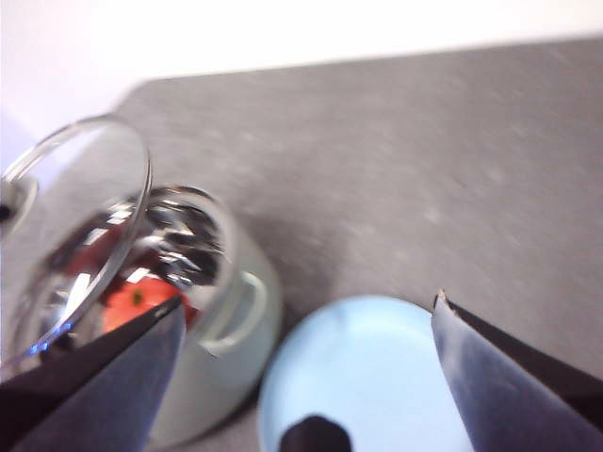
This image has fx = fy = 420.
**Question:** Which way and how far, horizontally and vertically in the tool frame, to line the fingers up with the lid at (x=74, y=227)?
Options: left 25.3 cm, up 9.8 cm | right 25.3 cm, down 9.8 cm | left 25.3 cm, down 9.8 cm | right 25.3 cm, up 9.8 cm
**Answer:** left 25.3 cm, down 9.8 cm

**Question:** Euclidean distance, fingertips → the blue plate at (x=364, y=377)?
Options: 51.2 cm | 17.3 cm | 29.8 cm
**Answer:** 29.8 cm

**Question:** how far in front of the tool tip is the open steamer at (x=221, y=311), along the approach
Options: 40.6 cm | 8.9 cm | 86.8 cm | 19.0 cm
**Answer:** 19.0 cm

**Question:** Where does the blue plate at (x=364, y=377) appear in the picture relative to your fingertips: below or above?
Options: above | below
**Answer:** below

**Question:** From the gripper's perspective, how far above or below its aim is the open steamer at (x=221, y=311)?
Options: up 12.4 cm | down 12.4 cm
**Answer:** down 12.4 cm

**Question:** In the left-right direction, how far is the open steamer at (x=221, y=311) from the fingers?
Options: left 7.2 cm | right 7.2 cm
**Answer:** left 7.2 cm

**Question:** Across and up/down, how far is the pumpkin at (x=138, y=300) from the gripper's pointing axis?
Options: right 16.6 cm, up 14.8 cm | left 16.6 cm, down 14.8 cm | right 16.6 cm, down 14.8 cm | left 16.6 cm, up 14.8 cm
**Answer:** left 16.6 cm, down 14.8 cm

